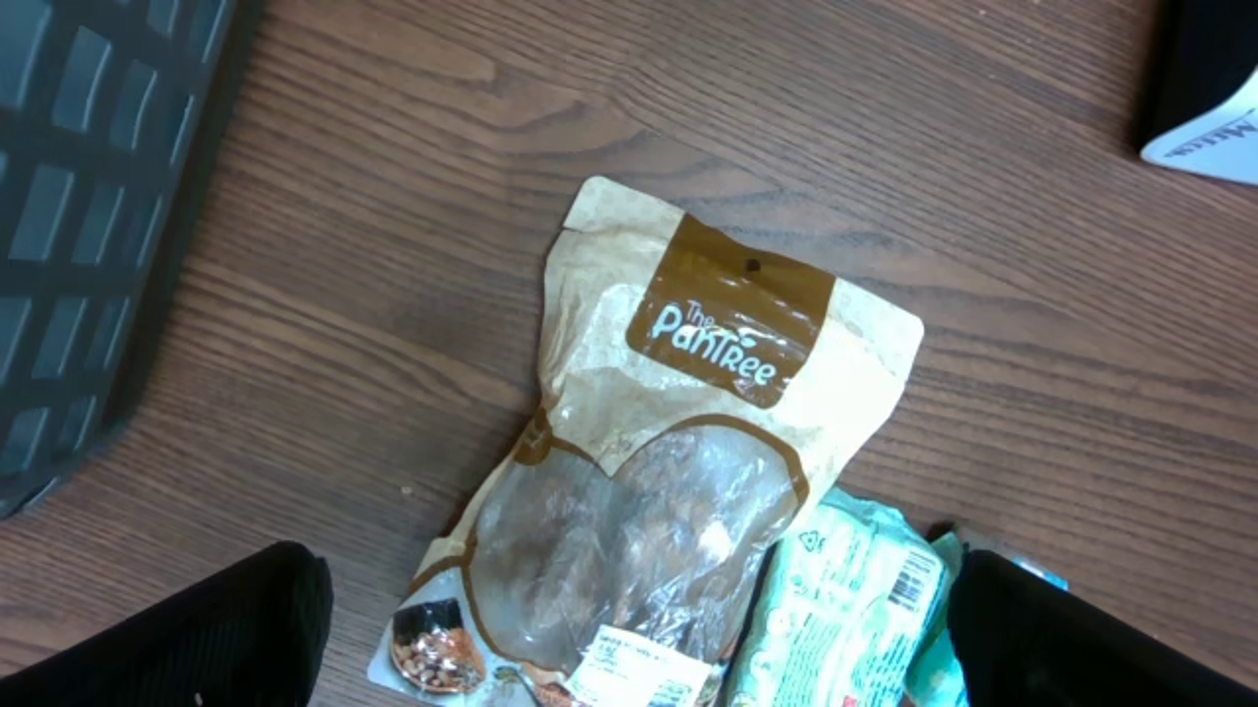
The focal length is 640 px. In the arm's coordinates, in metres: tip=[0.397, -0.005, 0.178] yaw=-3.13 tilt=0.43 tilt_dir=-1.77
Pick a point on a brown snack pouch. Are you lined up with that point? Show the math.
Brown snack pouch: at (649, 472)
Going straight down, the gripper lands at: (591, 430)
Offset right in the image ≈ 0.022 m
Offset up in the image ≈ -0.016 m
Image right, in the arm's axes = (cos(yaw), sin(yaw)) = (cos(-3.13), sin(-3.13)) = (-1.000, -0.012)
Image up, in the arm's axes = (-sin(yaw), cos(yaw)) = (0.012, -1.000)
Move = offset right × image right + offset up × image up = 0.022 × (-1.000, -0.012) + (-0.016) × (0.012, -1.000) = (-0.022, 0.016) m
Goal = tip + move = (0.397, -0.005) + (-0.022, 0.016) = (0.375, 0.011) m
Length of the move = √((-0.022)² + 0.016²) = 0.027 m
Lined up (within 0.02 m)? 0.027 ≥ 0.02, so no
